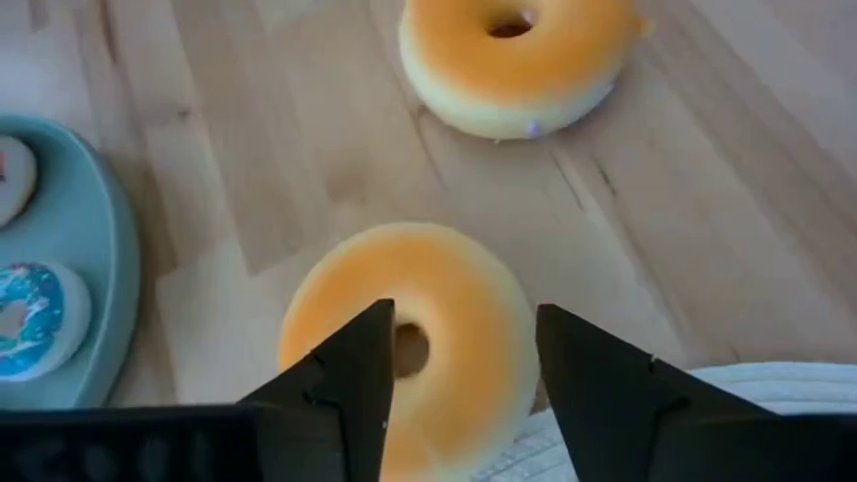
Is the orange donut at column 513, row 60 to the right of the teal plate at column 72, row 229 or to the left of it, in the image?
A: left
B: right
B: right
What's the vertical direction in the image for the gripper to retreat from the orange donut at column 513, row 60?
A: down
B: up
A: down
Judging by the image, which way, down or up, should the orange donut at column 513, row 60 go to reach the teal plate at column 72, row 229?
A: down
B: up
A: down
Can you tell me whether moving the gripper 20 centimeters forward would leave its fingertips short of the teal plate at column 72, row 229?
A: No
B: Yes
A: No
